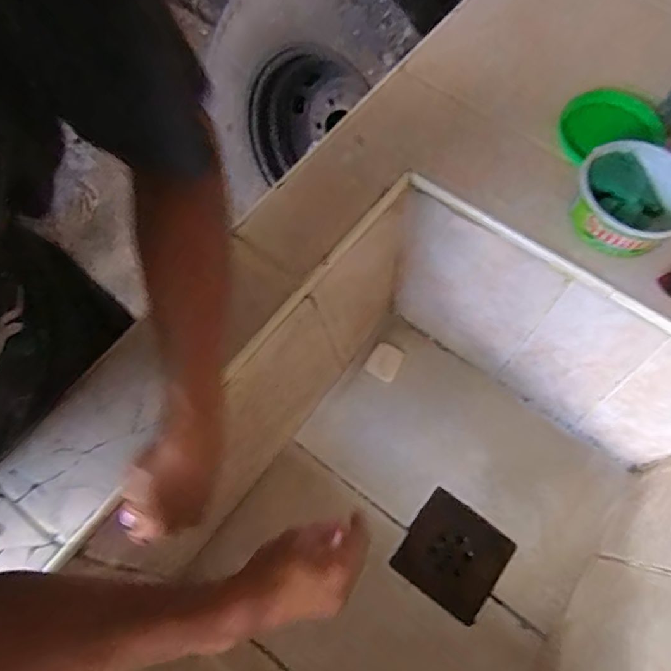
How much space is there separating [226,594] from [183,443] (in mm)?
110

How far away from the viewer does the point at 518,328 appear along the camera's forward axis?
1.870 ft

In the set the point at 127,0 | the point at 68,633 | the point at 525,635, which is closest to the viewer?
the point at 68,633

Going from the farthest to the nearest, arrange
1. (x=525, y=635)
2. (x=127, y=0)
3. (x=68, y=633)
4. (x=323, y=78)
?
(x=323, y=78), (x=525, y=635), (x=127, y=0), (x=68, y=633)

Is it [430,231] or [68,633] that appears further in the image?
[430,231]

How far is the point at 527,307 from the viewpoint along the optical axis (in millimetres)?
552

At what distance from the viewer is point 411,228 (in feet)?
1.897

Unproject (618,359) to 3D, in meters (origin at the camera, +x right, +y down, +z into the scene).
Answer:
(0.302, 0.026, 0.524)

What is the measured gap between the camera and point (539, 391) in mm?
604

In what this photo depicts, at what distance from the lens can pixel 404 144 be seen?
566 mm

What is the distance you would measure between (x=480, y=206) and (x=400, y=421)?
26.8 centimetres

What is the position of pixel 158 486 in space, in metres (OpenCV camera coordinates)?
(-0.132, 0.113, 0.373)

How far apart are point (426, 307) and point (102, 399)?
1.242ft

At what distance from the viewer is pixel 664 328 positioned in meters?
0.480

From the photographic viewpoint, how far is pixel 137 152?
1.499 feet

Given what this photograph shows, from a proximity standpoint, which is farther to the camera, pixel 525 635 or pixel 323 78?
pixel 323 78

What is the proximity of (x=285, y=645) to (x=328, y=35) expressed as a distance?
108.6cm

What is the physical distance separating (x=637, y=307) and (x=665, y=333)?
0.116 feet

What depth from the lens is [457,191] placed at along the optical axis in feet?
1.773

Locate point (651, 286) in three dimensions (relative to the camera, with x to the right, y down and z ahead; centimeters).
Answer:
(31.5, -4.8, 49.1)

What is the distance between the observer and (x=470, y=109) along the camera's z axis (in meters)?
0.597

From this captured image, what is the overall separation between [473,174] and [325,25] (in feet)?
2.274

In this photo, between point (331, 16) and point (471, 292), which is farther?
point (331, 16)
